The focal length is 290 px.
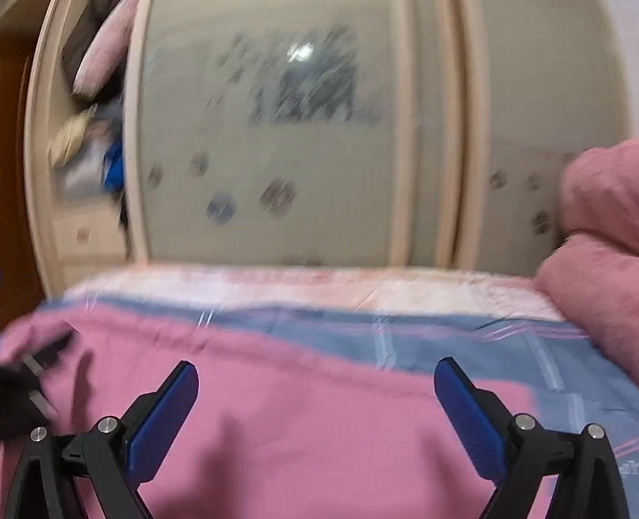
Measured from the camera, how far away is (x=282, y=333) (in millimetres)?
459

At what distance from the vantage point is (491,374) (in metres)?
0.361

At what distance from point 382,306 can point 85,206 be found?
3.513 feet

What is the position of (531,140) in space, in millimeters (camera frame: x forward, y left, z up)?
(676, -652, 382)

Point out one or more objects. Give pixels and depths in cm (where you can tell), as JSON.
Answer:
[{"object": "sheet", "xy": [489, 350], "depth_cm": 41.6}, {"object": "pink fluffy blanket", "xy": [632, 265]}]

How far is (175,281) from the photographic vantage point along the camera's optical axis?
26.65 inches

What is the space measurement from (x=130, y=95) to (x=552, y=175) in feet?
4.392

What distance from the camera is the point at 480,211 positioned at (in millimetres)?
759

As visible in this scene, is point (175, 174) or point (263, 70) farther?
point (175, 174)

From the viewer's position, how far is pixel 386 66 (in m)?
0.640

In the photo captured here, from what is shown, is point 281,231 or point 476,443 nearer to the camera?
point 476,443

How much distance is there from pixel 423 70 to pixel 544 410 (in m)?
0.829

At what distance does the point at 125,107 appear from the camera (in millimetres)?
650

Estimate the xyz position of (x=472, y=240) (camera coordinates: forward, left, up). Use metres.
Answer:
(0.789, -0.453, 0.061)

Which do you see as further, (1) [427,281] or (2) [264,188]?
(2) [264,188]

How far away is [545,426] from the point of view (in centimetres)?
24.9

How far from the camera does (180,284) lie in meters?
0.666

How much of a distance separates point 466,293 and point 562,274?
0.278 metres
